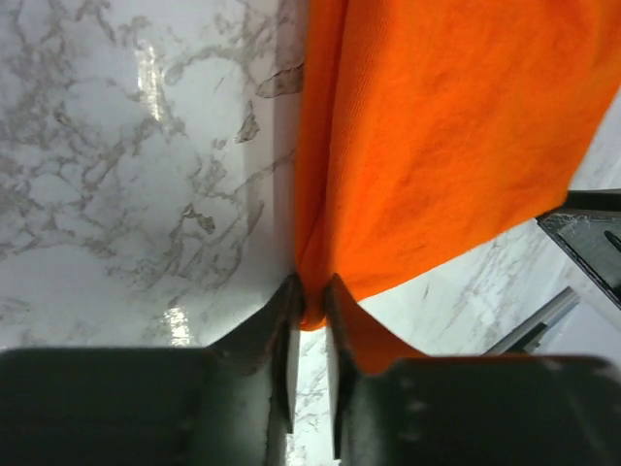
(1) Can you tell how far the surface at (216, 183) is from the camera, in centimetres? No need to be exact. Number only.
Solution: 11
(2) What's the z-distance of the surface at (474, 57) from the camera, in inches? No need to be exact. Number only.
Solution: 6
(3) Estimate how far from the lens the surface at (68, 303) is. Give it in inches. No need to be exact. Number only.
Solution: 4
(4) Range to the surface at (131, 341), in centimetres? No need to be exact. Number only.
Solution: 12
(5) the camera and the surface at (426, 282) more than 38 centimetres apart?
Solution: nope
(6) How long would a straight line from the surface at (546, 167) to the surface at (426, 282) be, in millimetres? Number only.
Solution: 101
